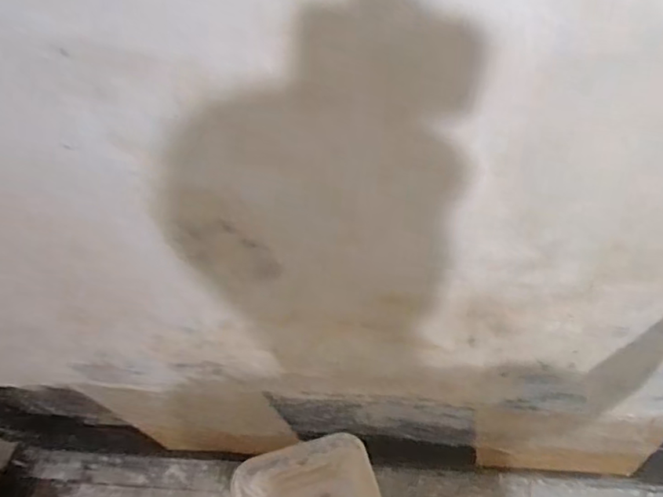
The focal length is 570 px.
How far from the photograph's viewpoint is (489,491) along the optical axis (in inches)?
50.92

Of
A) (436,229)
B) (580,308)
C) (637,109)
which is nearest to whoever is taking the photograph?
(637,109)

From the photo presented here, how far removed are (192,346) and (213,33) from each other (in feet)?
1.810

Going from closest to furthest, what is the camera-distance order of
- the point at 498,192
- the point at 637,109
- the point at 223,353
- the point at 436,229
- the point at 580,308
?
the point at 637,109
the point at 498,192
the point at 436,229
the point at 580,308
the point at 223,353

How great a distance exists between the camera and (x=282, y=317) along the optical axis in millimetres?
855

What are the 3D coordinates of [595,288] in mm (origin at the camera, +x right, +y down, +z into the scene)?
(321, 46, 643)

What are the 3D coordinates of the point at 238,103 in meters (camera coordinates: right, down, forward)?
(-0.069, -0.117, 0.532)

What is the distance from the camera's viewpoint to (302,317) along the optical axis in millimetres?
851

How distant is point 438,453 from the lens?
4.415 feet

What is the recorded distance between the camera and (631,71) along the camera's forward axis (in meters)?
0.416

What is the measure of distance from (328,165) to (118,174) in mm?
227

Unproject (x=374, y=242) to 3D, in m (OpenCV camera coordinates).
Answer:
(0.051, -0.004, 0.632)

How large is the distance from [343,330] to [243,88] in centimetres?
44.0

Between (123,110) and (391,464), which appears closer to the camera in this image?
(123,110)

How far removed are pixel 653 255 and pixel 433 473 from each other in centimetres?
95.6

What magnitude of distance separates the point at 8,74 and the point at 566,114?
17.93 inches

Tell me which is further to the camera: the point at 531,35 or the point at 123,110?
the point at 123,110

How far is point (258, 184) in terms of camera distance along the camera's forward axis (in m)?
0.613

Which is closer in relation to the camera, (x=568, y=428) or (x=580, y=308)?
(x=580, y=308)

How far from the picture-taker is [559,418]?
976 millimetres

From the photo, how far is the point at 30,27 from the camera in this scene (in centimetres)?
51.4

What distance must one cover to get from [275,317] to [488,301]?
0.320 meters

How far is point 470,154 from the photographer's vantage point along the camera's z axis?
51.4 cm
